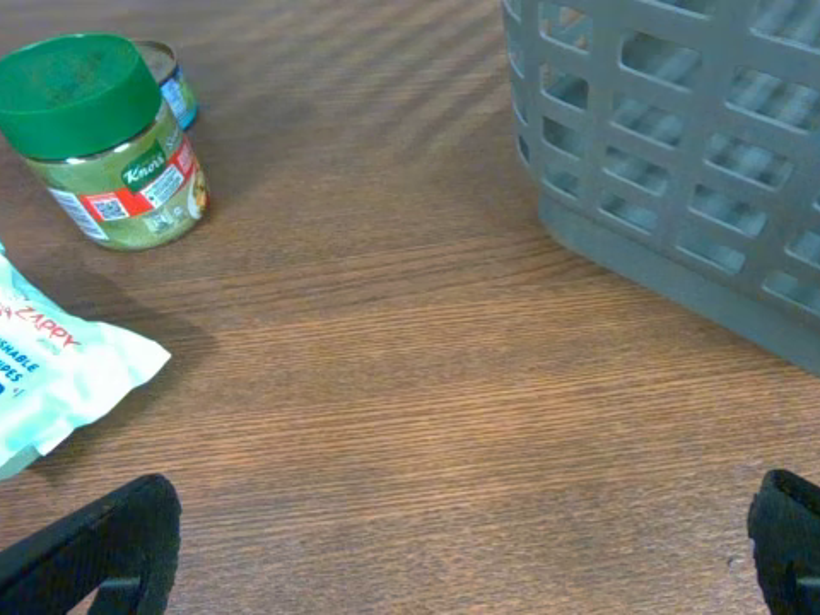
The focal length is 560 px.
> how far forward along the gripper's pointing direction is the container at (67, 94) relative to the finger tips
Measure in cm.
17.6 cm
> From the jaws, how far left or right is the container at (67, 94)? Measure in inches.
6.9 in to the left
